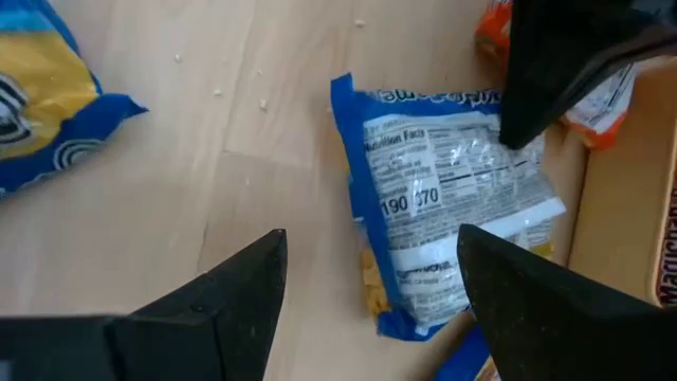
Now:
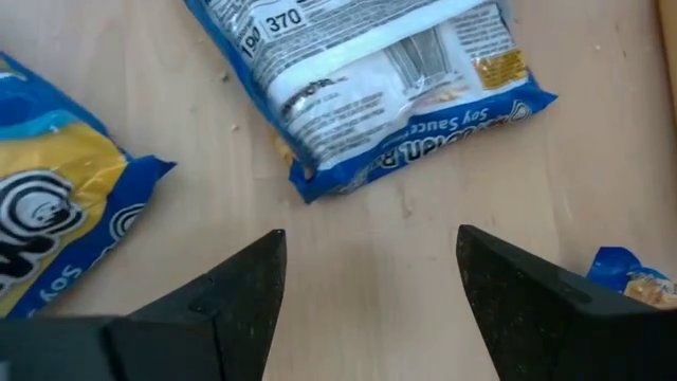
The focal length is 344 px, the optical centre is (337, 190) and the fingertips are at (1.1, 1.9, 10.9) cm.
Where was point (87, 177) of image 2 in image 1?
[46, 95]
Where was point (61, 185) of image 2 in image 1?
[15, 96]
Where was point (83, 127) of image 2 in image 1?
[56, 38]
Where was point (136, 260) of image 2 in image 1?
[76, 194]
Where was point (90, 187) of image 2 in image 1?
[47, 109]
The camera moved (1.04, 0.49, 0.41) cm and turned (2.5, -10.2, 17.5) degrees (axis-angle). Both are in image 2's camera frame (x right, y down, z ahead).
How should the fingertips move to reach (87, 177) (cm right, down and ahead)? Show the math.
In image 1: (46, 95)
Lens distortion: small
With the camera's turn undone = (46, 95) rotated by (-2.5, 10.2, -17.5) degrees = (128, 193)
Disparity in x = 128 - 87 = 41 px
Pixels from centre = 128 - 337 = -209 px
Depth = (focal length × move right - pixels from centre × move ahead) / disparity = (344 × 1.04 - (-209) × 0.41) / 41 = (357.76 - (-85.69)) / 41 = 443.45 / 41 = 10.8 cm
Right of the camera = (x - centre x) × depth / focal length = (87 - 337) × 10.8 / 344 = -7.8 cm
Down from the camera = (y - centre y) × depth / focal length = (177 - 190) × 10.8 / 344 = -0.4 cm
From the fingertips = (right, down, depth) - fingertips = (-7.8, -0.4, 10.8) - (1.1, 1.9, 10.9) = (-8.9, -2.3, -0.1) cm
Between the fingers? no
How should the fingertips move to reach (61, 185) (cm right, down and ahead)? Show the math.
In image 1: (15, 96)
Lens distortion: small
With the camera's turn undone = (15, 96) rotated by (-2.5, 10.2, -17.5) degrees = (106, 202)
Disparity in x = 106 - 61 = 45 px
Pixels from centre = 106 - 337 = -231 px
Depth = (focal length × move right - pixels from centre × move ahead) / disparity = (344 × 1.04 - (-231) × 0.41) / 45 = (357.76 - (-94.71)) / 45 = 452.47 / 45 = 10.1 cm
Right of the camera = (x - centre x) × depth / focal length = (61 - 337) × 10.1 / 344 = -8.1 cm
Down from the camera = (y - centre y) × depth / focal length = (185 - 190) × 10.1 / 344 = -0.1 cm
From the fingertips = (right, down, depth) - fingertips = (-8.1, -0.1, 10.1) - (1.1, 1.9, 10.9) = (-9.2, -2.0, -0.8) cm
Between the fingers? no
